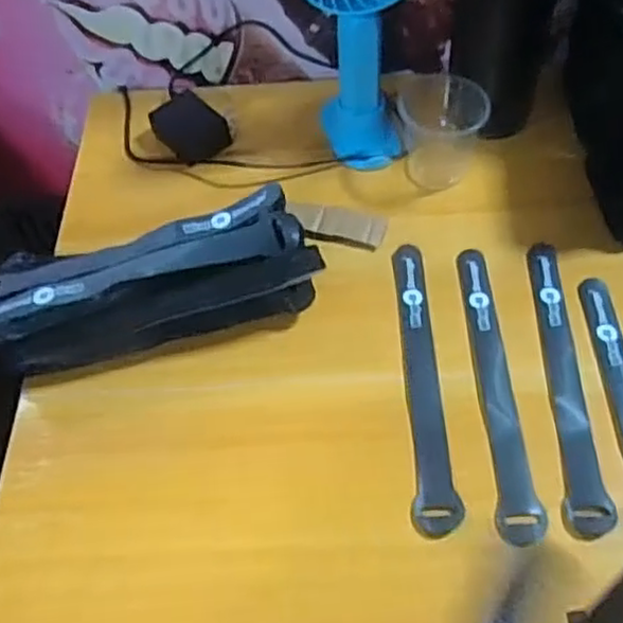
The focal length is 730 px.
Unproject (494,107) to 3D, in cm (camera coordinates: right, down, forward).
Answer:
(14.5, -16.2, 57.1)

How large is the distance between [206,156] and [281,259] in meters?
0.19

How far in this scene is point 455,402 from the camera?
1.505ft

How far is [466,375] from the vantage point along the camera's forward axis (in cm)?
47.0

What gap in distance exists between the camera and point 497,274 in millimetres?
514

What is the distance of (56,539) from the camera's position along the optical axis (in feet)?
1.39

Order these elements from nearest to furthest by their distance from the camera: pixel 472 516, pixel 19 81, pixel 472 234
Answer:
pixel 472 516, pixel 472 234, pixel 19 81

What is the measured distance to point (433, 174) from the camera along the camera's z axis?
1.906 feet

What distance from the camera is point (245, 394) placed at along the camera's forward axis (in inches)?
18.64

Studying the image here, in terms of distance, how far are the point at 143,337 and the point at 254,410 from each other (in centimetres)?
8.6

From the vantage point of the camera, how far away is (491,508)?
41.8 centimetres

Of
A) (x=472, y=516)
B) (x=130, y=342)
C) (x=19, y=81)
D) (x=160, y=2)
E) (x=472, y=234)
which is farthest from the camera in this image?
(x=19, y=81)

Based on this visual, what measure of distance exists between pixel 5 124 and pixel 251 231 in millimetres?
446

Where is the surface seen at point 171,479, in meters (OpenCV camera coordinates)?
(-0.084, 0.100, 0.445)

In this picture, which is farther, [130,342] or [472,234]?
[472,234]

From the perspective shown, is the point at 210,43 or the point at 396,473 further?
the point at 210,43

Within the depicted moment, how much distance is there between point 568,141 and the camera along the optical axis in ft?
1.94

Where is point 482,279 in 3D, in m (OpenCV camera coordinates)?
(0.120, -0.023, 0.512)

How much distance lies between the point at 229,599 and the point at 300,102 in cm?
42.7

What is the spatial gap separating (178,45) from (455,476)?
0.47m

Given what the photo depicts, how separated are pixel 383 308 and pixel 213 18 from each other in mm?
333

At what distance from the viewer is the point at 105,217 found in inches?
22.78

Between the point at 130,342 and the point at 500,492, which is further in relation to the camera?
the point at 130,342
